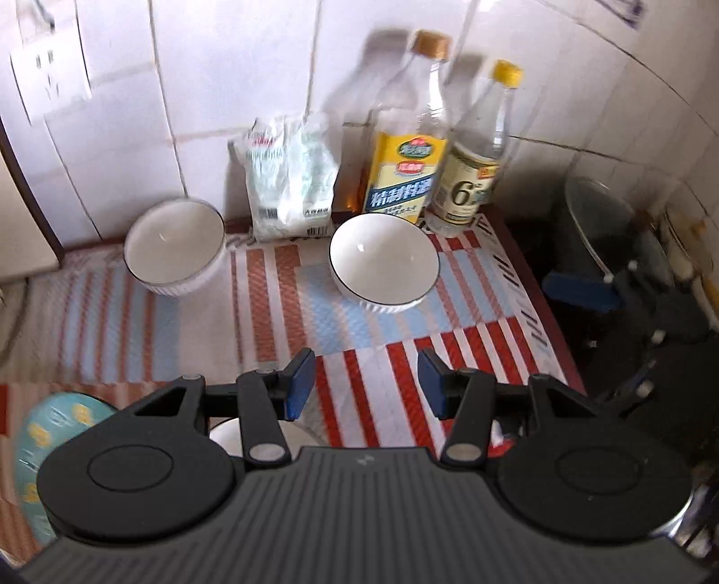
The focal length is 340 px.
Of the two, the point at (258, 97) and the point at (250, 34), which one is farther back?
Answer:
point at (258, 97)
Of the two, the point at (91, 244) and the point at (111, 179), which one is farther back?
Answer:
point at (91, 244)
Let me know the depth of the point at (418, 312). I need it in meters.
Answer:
0.381
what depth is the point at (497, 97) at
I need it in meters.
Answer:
0.302
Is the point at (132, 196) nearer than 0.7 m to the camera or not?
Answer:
yes
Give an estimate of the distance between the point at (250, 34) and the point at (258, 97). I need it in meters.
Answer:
0.071
